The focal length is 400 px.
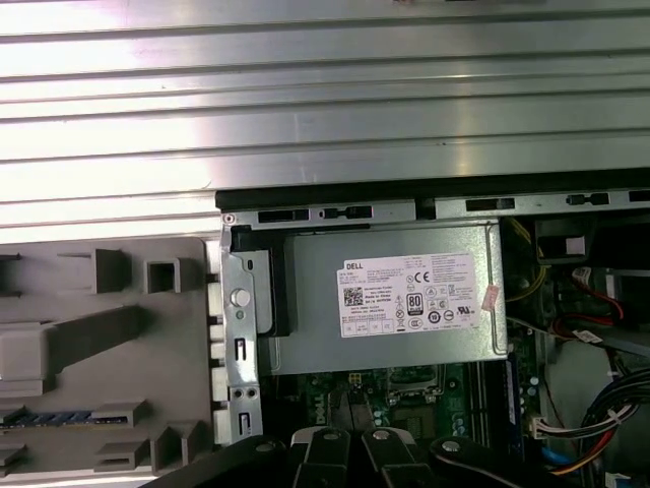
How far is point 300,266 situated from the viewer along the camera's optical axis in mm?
222

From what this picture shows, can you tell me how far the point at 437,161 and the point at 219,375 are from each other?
11.45 inches

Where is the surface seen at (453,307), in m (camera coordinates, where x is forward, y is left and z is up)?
(0.224, -0.071, -0.033)

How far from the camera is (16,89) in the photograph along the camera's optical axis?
38.2 cm

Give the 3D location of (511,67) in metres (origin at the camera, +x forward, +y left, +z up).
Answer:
(0.394, -0.184, 0.179)

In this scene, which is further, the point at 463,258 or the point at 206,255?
the point at 206,255

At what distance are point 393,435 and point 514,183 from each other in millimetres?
159

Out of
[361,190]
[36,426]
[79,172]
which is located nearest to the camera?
[361,190]

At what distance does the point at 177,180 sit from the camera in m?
0.382

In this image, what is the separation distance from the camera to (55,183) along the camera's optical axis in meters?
0.379

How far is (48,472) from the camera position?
36.3cm

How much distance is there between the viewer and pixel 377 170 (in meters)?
0.387

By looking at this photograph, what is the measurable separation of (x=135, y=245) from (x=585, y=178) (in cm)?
35.8

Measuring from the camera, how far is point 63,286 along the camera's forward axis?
370mm

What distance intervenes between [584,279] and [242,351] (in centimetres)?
26.5

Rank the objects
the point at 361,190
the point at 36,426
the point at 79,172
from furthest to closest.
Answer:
the point at 79,172
the point at 36,426
the point at 361,190

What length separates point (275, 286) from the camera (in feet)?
0.691

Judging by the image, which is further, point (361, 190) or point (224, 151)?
point (224, 151)

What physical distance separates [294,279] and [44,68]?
356 millimetres

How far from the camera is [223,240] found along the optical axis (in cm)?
21.1

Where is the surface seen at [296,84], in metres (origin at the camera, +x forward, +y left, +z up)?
(0.388, 0.028, 0.159)

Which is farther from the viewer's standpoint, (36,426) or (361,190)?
(36,426)

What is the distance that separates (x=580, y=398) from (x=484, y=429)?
0.328 feet
